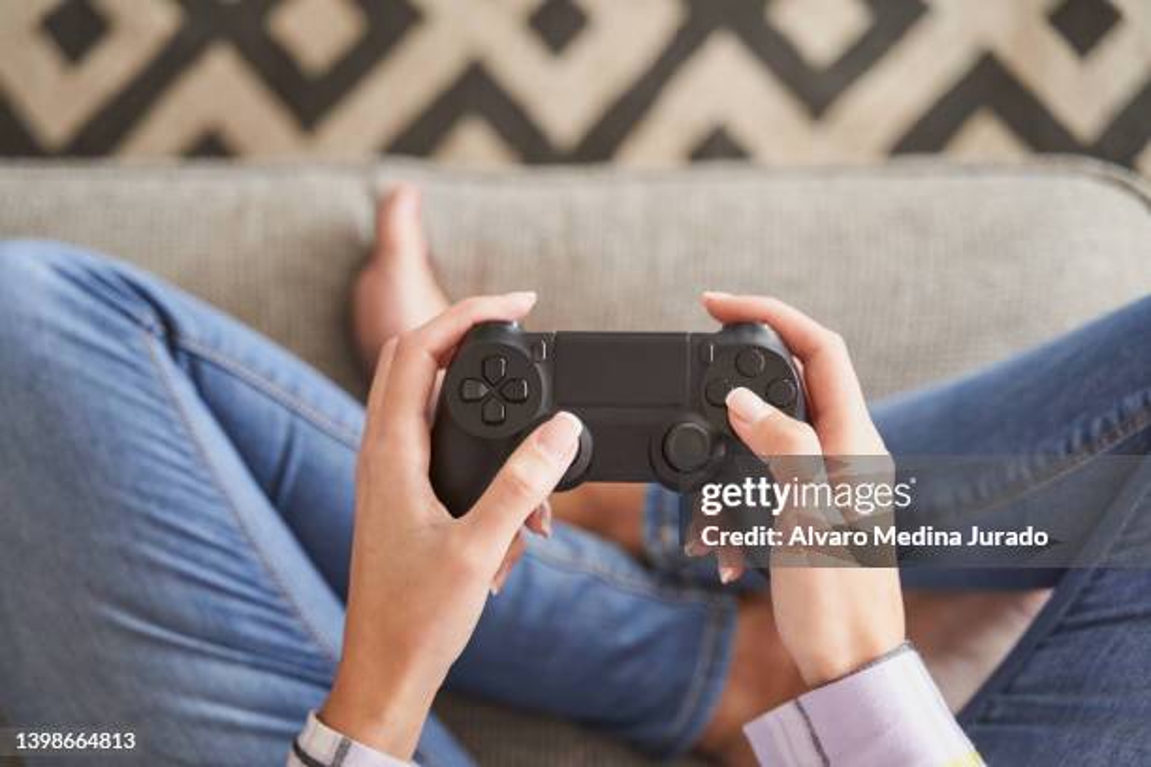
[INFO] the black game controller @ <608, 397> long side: 0.153 m
